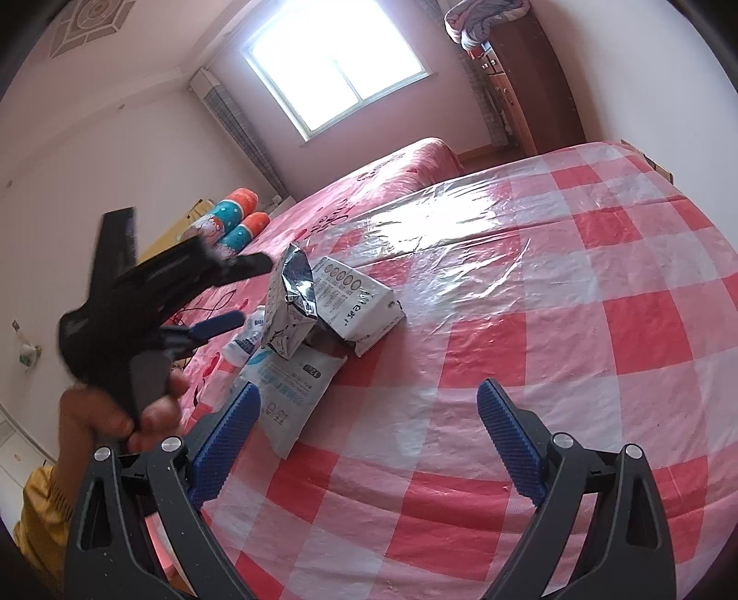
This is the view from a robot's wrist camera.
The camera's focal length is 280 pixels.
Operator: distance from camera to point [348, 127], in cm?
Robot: approximately 232.1 centimeters
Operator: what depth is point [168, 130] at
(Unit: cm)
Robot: approximately 194.8 centimeters
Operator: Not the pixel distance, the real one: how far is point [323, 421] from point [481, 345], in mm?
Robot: approximately 130 millimeters
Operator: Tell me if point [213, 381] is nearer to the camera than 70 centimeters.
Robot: yes
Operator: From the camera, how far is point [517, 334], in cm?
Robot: approximately 16.8 centimeters
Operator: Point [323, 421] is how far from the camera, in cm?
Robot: approximately 20.5 centimeters
